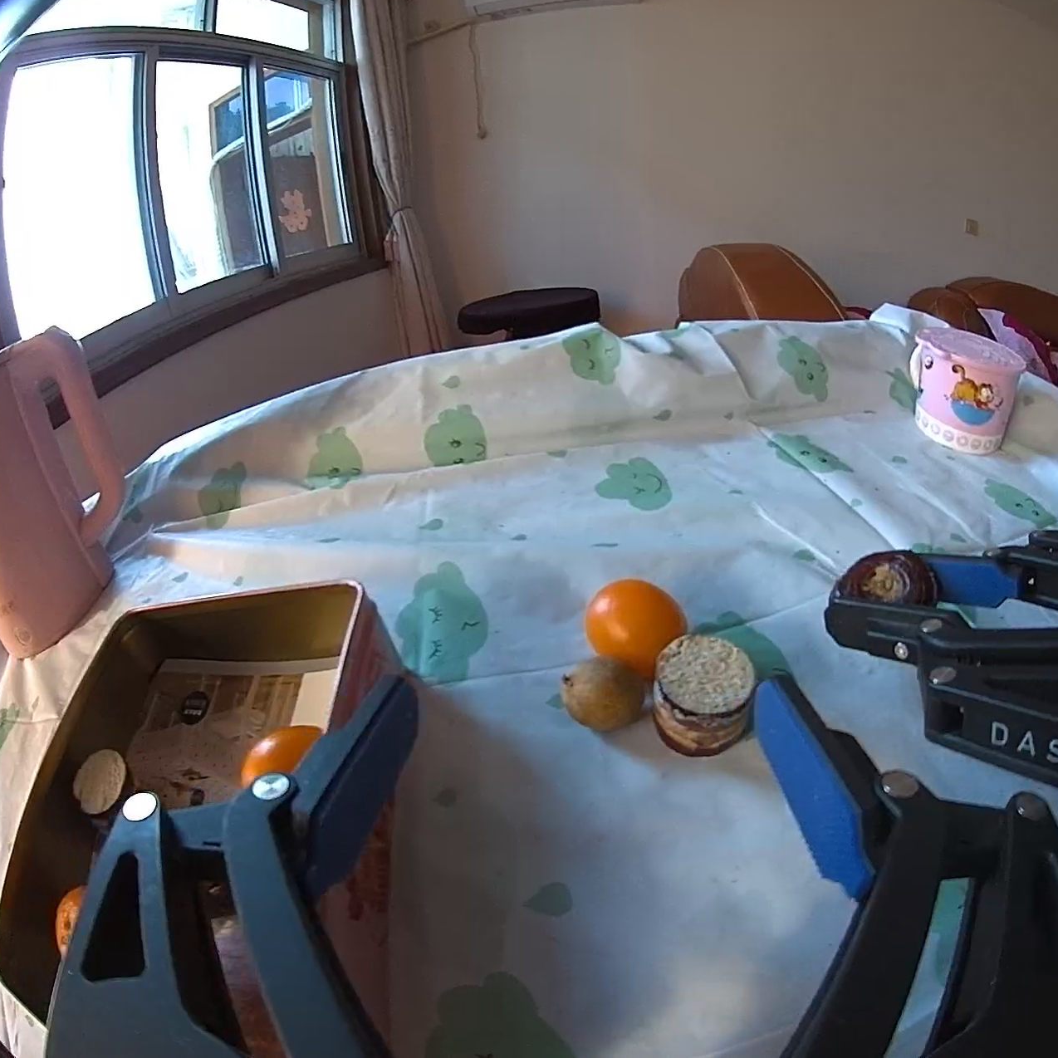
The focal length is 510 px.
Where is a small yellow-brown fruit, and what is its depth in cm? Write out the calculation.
Pixel: (601, 692)
Endpoints: (603, 657), (603, 731)
Span in pixels = 731 − 657 = 74 px
Actual span ≈ 2.5 cm
Distance = focal length × actual span ÷ span in pixels = 510 × 2.5 ÷ 74 = 17.2 cm
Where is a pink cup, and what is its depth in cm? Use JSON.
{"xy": [966, 377], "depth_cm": 28.9}
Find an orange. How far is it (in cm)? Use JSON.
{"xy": [634, 617], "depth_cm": 17.9}
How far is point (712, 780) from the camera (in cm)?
15.0
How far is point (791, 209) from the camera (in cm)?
184.4
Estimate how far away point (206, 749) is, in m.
0.160
